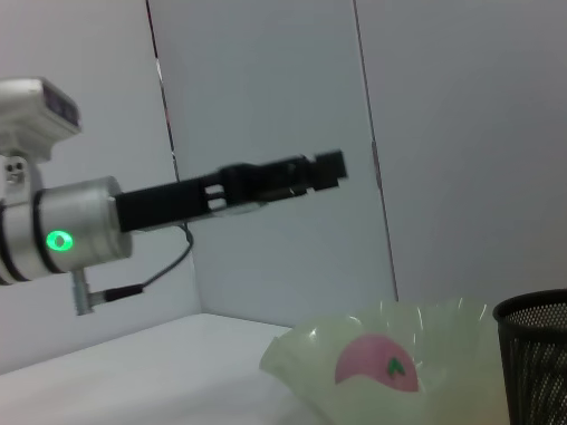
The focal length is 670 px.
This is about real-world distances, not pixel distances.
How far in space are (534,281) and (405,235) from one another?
137 millimetres

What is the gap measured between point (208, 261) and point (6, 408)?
350mm

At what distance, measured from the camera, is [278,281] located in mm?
845

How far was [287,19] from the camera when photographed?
2.432 ft

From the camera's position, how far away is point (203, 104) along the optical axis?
0.904 metres

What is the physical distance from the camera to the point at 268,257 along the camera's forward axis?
0.853m

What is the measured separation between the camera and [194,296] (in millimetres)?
1009

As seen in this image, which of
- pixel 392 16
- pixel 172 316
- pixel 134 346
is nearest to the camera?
pixel 392 16

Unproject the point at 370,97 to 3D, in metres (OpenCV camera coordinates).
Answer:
(0.086, -0.114, 0.668)

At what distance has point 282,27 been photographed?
29.48 inches

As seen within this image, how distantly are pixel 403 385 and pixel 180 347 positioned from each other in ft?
1.229

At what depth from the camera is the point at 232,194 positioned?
460 mm

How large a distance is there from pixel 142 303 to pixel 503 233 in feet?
1.822

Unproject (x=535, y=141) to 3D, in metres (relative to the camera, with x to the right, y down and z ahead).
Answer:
(0.200, -0.057, 0.540)

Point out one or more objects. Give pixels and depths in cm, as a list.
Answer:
- pale grey wall [479, 99]: 57.3 cm

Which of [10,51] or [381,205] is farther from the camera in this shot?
[10,51]

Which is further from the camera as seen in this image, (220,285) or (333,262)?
(220,285)

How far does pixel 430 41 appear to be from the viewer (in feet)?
1.971
